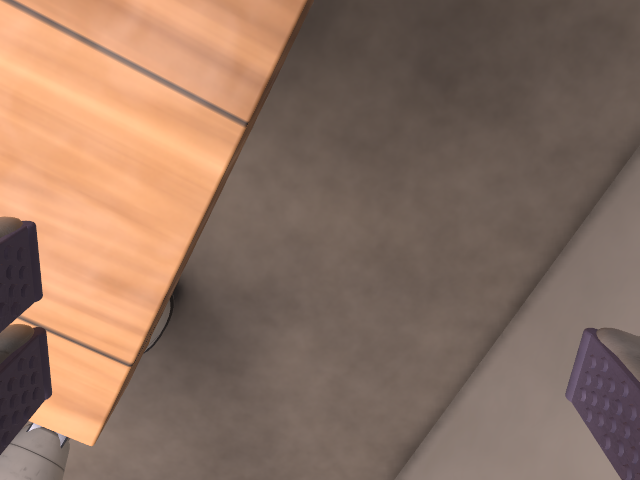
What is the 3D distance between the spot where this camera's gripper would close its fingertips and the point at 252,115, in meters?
0.145

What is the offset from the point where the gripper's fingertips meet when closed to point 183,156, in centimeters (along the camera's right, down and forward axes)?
(-5.9, -5.9, 12.6)

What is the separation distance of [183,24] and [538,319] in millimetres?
981

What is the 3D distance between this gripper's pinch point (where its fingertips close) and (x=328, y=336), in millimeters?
1061

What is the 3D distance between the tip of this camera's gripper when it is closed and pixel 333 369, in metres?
1.103

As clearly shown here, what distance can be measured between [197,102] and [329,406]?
42.39 inches

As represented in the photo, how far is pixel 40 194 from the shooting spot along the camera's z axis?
0.866ft

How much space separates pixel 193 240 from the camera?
28.0cm

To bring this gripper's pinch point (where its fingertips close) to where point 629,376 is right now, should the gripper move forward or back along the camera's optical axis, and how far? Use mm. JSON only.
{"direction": "back", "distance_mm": 21}

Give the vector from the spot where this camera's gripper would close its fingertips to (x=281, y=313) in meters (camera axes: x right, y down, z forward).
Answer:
(-0.076, 0.127, 1.029)

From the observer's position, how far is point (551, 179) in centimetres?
105.5

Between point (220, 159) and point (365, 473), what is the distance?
1.196 m

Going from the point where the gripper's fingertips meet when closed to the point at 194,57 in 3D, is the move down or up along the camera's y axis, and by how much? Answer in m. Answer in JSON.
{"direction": "up", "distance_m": 0.099}

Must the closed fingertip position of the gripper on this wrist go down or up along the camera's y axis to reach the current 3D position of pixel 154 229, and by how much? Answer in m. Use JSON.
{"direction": "up", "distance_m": 0.027}

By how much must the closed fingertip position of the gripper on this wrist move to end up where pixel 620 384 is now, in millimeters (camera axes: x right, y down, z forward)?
(60, 6, -20)

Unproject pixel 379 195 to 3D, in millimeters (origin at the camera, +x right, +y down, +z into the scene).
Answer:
(111, -83, 1070)

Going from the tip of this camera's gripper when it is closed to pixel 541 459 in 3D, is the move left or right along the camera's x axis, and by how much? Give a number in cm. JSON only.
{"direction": "right", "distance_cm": 34.5}

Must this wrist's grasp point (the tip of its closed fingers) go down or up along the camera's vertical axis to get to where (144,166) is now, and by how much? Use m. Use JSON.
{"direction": "up", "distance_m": 0.055}

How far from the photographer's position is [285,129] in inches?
40.54

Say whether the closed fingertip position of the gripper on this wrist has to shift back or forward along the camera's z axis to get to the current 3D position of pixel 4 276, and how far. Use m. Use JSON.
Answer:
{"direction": "back", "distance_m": 0.018}
